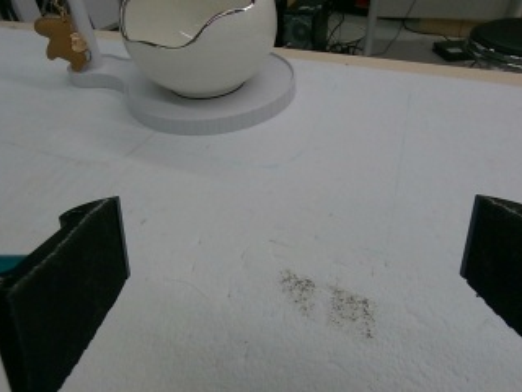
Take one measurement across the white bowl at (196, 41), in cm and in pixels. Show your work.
Actual size: about 11.8 cm
Edge pixels: (128, 49), (271, 49)
Size in the image = 271 - 128 = 143 px
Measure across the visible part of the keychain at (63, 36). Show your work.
Actual size: about 3.2 cm
Edge pixels: (47, 47), (73, 31)
Size in the image = sqrt((73 - 47)^2 + (47 - 31)^2) = 31 px
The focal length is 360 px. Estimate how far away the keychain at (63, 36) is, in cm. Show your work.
Distance from the camera = focal length * actual size / size in the image = 360 * 3.2 / 31 = 37.2 cm
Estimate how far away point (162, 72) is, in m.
0.285
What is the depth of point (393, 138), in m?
0.285
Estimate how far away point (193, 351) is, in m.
0.165
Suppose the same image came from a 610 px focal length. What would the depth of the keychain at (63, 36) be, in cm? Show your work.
Distance from the camera = focal length * actual size / size in the image = 610 * 3.2 / 31 = 63.0 cm
